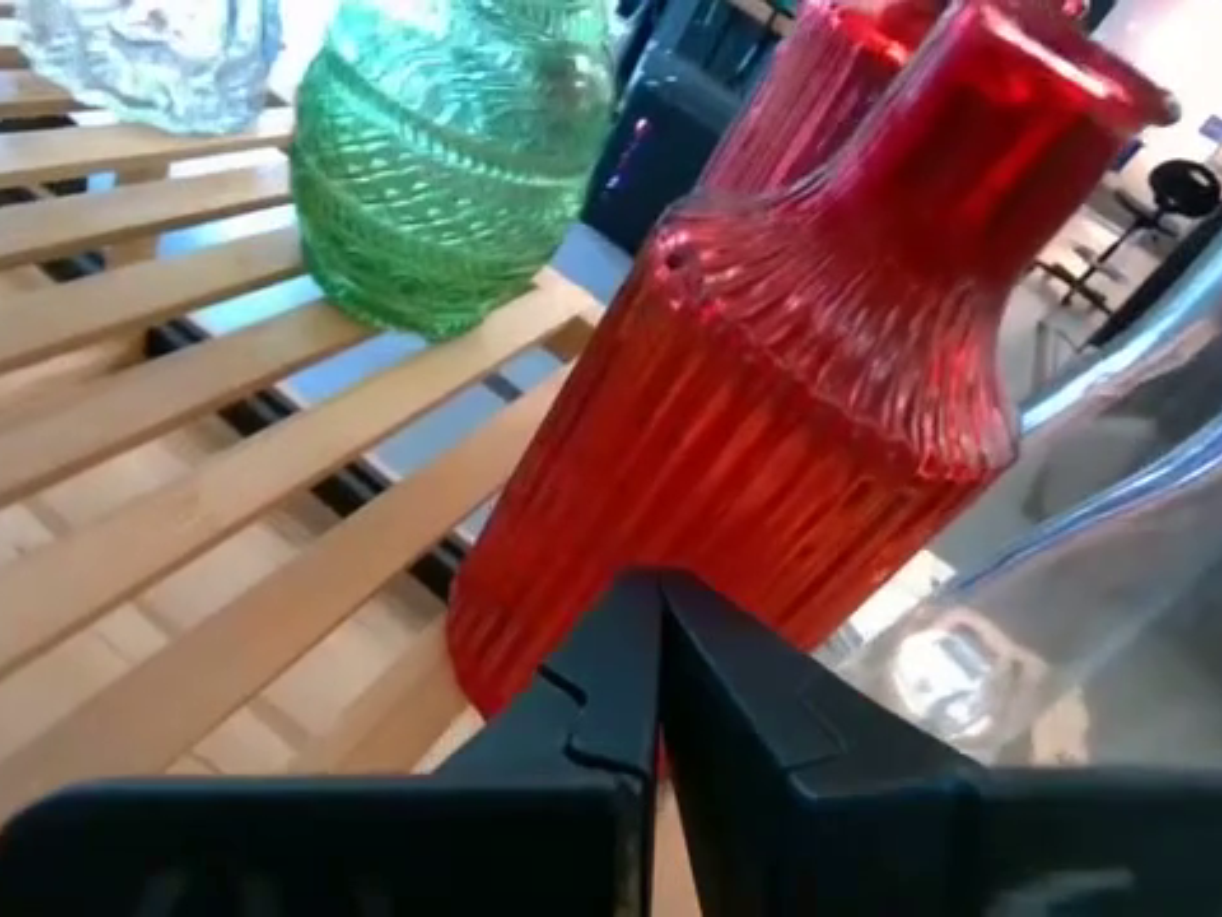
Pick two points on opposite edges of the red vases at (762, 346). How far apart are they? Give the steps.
Actual size ≈ 5.5 cm
Edge pixels: (631, 270), (993, 480)
Size in the image = √((993 - 631)² + (480 - 270)²) = 419 px
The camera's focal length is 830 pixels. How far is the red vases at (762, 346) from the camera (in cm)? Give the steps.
Distance = focal length · actual size / size in the image = 830 · 5.5 / 419 = 10.9 cm
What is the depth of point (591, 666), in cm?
7.4
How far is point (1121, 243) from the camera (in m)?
5.321
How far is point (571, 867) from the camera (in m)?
0.035
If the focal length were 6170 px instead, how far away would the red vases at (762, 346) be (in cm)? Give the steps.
Distance = focal length · actual size / size in the image = 6170 · 5.5 / 419 = 81.0 cm
